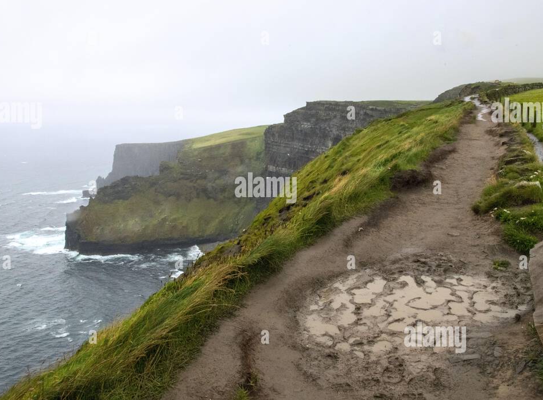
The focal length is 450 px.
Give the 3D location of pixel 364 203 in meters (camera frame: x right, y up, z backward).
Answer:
(2.85, -0.12, -13.76)

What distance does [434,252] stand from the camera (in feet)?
35.0

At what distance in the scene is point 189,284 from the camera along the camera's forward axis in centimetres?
899

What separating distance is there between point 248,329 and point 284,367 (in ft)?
3.92

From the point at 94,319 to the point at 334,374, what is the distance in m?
58.3

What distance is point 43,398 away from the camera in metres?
5.51

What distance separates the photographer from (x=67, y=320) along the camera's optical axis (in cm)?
5643

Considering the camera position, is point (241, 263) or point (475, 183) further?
point (475, 183)

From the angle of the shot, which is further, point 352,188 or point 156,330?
point 352,188

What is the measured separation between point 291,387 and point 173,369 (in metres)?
1.72

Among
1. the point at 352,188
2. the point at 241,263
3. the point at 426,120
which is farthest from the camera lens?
the point at 426,120

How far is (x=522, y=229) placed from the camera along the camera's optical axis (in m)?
10.8

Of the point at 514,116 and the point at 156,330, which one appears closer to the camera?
the point at 156,330

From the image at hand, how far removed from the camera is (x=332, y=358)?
275 inches

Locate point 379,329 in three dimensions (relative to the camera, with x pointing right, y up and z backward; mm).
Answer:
(1882, -2256, -7753)

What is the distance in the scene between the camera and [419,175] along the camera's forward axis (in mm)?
16470

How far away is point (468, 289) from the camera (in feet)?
28.8

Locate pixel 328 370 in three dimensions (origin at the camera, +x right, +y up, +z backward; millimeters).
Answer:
(853, -2575, -6650)

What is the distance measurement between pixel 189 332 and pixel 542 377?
5051 mm

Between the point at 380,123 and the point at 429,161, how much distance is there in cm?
3552

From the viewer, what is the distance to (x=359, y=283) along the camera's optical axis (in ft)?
31.3

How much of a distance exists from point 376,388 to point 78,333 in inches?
2120

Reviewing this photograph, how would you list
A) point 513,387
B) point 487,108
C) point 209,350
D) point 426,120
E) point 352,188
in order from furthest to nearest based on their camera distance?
point 487,108, point 426,120, point 352,188, point 209,350, point 513,387
